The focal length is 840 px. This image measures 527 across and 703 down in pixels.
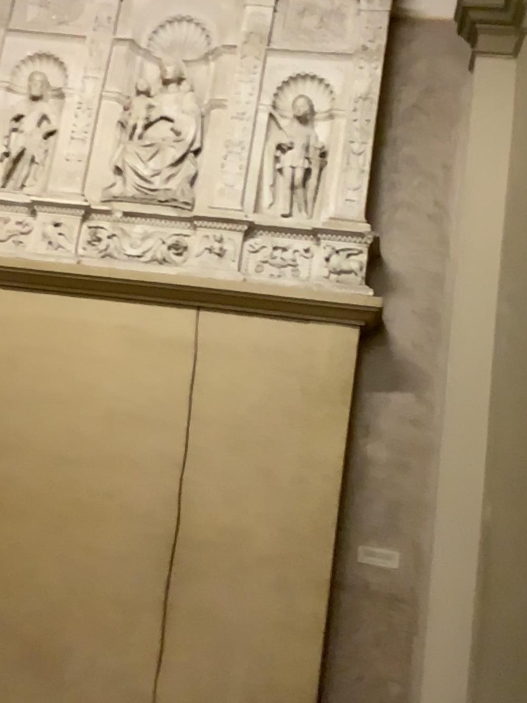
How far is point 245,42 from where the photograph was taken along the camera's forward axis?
4080 mm

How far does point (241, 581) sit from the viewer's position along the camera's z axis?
11.5 feet

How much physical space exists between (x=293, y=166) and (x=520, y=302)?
1213 millimetres

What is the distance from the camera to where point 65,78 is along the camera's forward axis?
414 cm

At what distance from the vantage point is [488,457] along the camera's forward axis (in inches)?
134

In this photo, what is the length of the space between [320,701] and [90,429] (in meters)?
1.47

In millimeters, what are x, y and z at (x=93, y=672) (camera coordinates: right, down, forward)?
(-681, 1285, 3471)

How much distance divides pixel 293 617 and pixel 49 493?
45.0 inches

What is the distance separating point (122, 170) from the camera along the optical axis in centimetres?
397

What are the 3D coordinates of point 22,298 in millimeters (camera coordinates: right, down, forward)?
(-1104, -244, 3831)

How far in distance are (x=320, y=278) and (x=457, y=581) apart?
1.37 meters

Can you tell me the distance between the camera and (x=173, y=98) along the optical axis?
4.08 m

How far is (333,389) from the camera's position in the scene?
3.60 metres

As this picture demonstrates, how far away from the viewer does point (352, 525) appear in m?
3.74

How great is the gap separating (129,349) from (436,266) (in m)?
1.46

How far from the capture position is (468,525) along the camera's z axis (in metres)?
3.50

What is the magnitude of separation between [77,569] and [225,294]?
1.31m

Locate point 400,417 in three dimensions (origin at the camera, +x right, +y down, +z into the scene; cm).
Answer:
(61, 29, 379)
